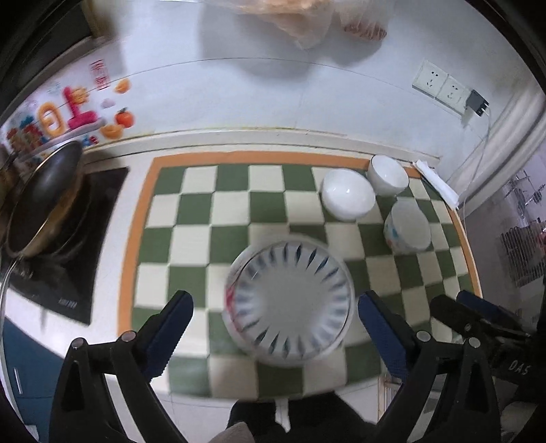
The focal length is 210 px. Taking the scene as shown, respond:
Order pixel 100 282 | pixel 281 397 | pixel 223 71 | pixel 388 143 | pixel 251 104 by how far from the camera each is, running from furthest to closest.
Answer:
pixel 388 143, pixel 251 104, pixel 223 71, pixel 100 282, pixel 281 397

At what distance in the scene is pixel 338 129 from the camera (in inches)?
19.17

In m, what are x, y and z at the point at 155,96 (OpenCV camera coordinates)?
(-0.284, -0.316, 0.350)

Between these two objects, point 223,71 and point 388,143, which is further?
point 388,143

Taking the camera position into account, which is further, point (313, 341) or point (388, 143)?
point (388, 143)

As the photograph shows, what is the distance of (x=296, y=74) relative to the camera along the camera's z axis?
35.0 cm

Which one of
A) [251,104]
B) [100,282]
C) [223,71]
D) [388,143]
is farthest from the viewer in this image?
[388,143]

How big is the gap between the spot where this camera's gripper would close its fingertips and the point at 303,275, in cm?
19.7

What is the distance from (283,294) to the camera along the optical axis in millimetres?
309

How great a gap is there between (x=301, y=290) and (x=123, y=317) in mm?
311

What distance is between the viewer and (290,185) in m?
0.43

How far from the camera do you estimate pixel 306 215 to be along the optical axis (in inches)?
15.72

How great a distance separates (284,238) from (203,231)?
0.480ft

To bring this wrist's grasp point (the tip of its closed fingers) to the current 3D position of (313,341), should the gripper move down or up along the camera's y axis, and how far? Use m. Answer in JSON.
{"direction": "down", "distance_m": 0.121}

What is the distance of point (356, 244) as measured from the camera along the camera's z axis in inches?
15.08

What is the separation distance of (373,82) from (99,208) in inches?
27.48

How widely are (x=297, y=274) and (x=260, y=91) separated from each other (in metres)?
0.39

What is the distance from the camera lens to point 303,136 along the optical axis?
0.47 metres

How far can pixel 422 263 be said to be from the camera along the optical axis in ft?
1.26

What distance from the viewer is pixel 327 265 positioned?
0.32 m

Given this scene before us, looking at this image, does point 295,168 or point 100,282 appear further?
point 295,168

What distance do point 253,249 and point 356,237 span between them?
205mm

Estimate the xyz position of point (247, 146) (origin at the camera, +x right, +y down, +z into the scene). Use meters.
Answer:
(-0.072, -0.210, 0.473)

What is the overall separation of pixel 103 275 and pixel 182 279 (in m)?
0.18

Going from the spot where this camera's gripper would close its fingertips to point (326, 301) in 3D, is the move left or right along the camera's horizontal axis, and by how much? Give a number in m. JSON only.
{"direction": "right", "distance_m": 0.074}

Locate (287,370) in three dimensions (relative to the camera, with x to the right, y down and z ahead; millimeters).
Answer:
(14, 208, 270)

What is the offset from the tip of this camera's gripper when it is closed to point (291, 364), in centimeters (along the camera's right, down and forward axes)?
(1.8, 14.0, 11.1)
